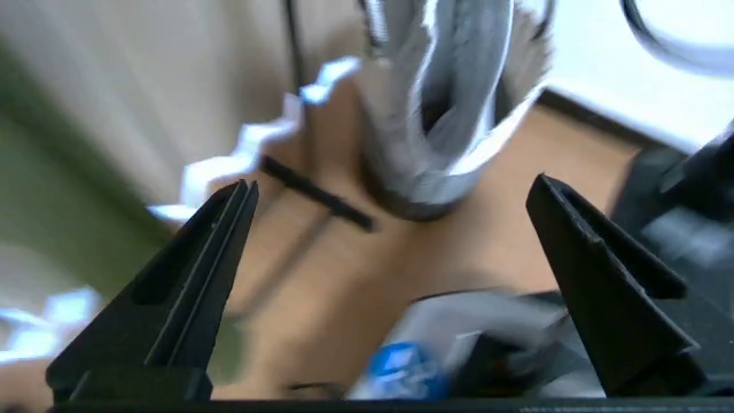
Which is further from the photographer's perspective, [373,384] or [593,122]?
[593,122]

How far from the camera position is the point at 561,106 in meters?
1.252

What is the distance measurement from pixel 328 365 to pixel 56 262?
56.8 centimetres

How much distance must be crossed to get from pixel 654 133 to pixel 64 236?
1.570 meters

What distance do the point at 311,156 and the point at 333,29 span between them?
1.138ft

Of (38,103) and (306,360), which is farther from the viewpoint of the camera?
(306,360)

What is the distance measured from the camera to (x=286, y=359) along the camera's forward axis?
79.3cm

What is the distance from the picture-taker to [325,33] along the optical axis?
0.982 m

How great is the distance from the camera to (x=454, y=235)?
3.173 feet

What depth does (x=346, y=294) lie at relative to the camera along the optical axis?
2.881 ft

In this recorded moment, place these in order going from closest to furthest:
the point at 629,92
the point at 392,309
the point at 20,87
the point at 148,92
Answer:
the point at 20,87 → the point at 148,92 → the point at 392,309 → the point at 629,92

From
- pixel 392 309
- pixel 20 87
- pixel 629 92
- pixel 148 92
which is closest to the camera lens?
pixel 20 87

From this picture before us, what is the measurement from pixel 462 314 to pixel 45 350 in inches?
33.11

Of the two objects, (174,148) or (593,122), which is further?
(593,122)

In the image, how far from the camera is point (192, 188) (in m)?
0.888

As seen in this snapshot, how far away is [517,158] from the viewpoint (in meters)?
1.117

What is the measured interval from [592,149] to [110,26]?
1.247m

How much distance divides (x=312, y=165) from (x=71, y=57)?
59.9 centimetres

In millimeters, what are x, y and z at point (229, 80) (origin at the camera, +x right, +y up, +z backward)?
(-291, 276, -809)

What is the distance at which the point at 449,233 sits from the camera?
0.970m

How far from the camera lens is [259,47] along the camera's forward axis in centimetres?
82.4

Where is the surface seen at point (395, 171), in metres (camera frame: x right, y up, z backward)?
(0.066, 0.076, -0.796)

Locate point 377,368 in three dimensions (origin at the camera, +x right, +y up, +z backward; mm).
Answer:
(21, -236, -544)
